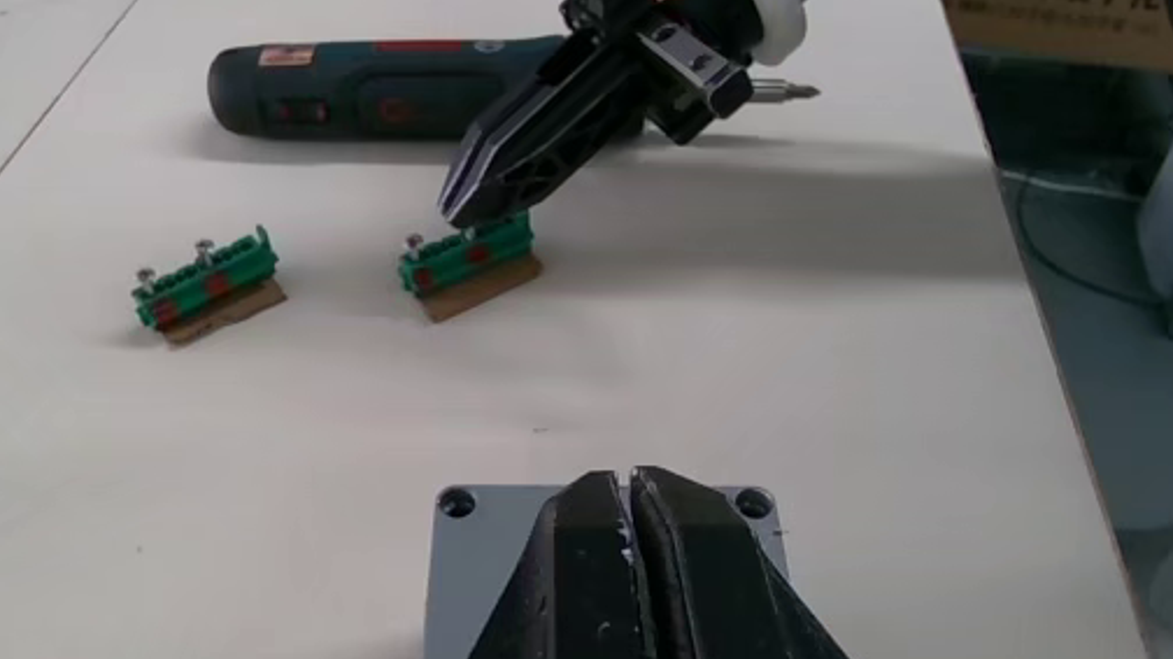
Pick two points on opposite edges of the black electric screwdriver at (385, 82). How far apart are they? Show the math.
True size ≈ 3.6 cm
Edge pixels: (384, 40), (387, 138)
Size in the image = √((387 − 384)² + (138 − 40)²) = 98 px
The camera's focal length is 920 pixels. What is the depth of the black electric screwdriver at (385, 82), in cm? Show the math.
Distance = focal length × true size / size in the image = 920 × 3.6 / 98 = 33.8 cm
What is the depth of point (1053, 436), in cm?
27.3
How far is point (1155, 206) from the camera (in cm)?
118.3
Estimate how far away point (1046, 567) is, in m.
0.246
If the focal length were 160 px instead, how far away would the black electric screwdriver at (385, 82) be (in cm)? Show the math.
Distance = focal length × true size / size in the image = 160 × 3.6 / 98 = 5.9 cm
